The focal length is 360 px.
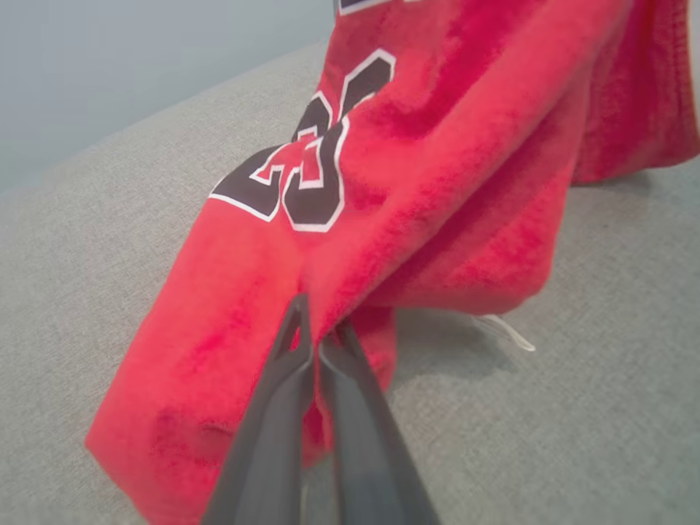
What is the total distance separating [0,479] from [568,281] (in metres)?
0.257

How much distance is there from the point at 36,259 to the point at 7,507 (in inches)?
5.31

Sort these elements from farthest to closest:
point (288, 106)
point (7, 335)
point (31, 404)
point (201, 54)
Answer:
point (201, 54), point (288, 106), point (7, 335), point (31, 404)

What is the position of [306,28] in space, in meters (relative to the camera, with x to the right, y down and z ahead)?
(-0.077, -0.421, 0.630)

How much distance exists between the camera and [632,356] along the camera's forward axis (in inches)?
6.16

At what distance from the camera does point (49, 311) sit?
17.5 cm

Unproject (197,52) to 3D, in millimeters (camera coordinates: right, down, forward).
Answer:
(-232, -321, 523)

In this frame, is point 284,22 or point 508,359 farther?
point 284,22

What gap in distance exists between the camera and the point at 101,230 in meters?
0.208

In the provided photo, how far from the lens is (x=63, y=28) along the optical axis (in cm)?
39.1

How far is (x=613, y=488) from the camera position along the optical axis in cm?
13.3

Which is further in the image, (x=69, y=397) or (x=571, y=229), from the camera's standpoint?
(x=571, y=229)

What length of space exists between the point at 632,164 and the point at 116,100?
1.934ft

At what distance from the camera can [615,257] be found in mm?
181

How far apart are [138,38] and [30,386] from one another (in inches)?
19.51

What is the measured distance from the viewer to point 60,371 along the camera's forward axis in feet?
0.509

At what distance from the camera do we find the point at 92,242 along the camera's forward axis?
203 mm

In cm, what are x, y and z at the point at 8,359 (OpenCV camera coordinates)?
(-16.8, 4.8, 16.1)

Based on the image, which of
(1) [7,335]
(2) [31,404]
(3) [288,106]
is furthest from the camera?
(3) [288,106]

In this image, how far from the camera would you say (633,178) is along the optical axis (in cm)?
21.0

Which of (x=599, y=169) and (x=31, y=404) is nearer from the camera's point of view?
(x=31, y=404)

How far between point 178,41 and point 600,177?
0.557 meters

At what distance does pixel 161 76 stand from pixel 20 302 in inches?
17.84
